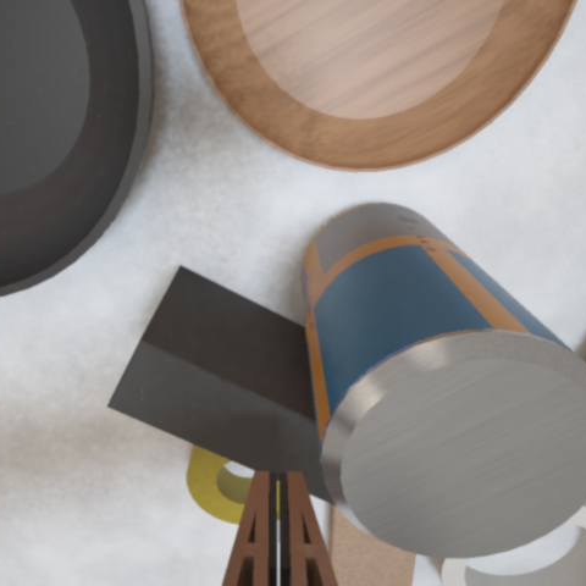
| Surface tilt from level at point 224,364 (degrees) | 90 |
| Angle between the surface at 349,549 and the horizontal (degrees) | 0 |
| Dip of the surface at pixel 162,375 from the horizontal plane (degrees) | 0 |
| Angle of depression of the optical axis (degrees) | 66 |
